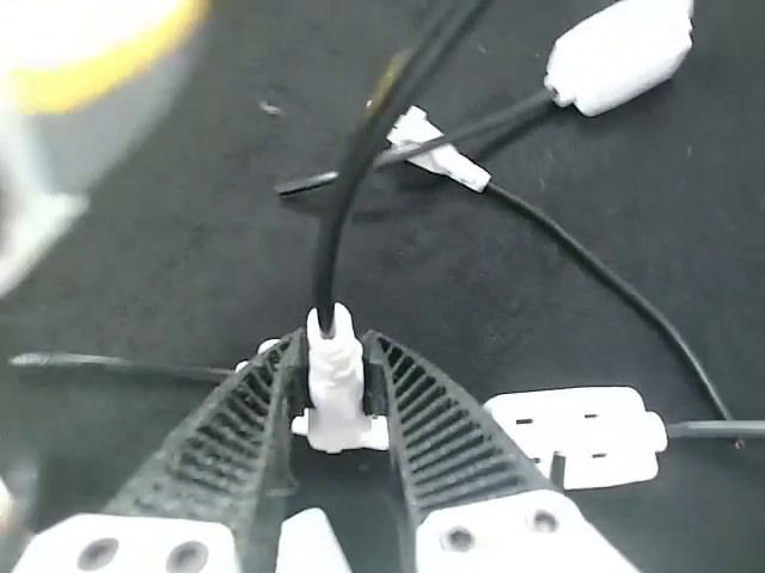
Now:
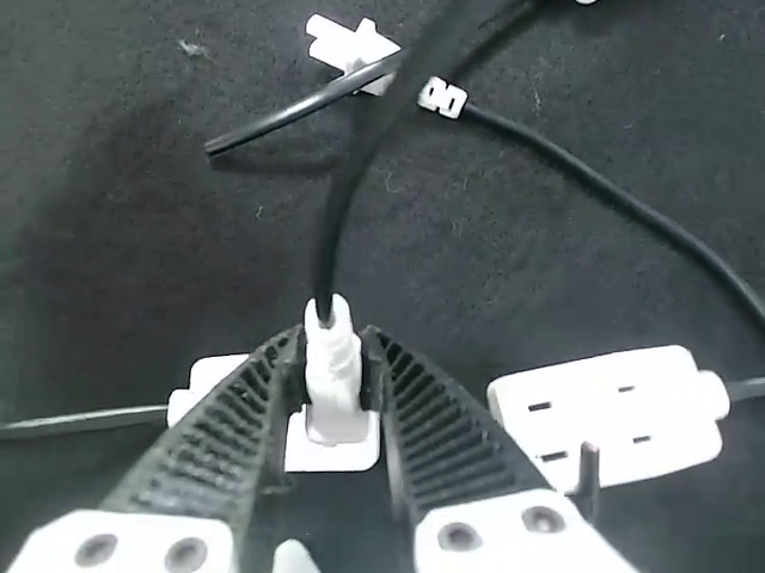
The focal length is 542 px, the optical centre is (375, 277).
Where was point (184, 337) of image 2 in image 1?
[244, 339]
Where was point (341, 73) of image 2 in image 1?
[390, 144]
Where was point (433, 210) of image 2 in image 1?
[453, 261]
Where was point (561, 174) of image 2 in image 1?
[555, 245]
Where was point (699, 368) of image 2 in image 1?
[647, 409]
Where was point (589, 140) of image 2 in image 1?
[580, 221]
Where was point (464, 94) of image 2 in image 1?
[488, 175]
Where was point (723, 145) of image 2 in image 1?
[682, 238]
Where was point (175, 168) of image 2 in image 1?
[248, 203]
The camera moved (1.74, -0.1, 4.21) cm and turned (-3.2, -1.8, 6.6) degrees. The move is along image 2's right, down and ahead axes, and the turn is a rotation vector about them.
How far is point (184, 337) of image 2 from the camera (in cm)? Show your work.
Same point in image 1: (244, 339)
Lens distortion: small
With the camera's turn undone = (244, 339) rotated by (3.2, 1.8, -6.6) degrees = (269, 322)
Parallax in x = 269 - 184 = 85 px
Pixels from centre = 269 - 375 = -106 px
Depth = (focal length * move right - pixels from centre * move ahead) / parallax = (542 * 1.74 - (-106) * 4.21) / 85 = (943.08 - (-446.26)) / 85 = 1389.34 / 85 = 16.3 cm
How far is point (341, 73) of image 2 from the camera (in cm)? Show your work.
Same point in image 1: (390, 144)
Lens distortion: small
With the camera's turn undone = (390, 144) rotated by (3.2, 1.8, -6.6) degrees = (390, 109)
Parallax in x = 390 - 341 = 49 px
Pixels from centre = 390 - 375 = 15 px
Depth = (focal length * move right - pixels from centre * move ahead) / parallax = (542 * 1.74 - 15 * 4.21) / 49 = (943.08 - 63.15) / 49 = 879.93 / 49 = 18.0 cm
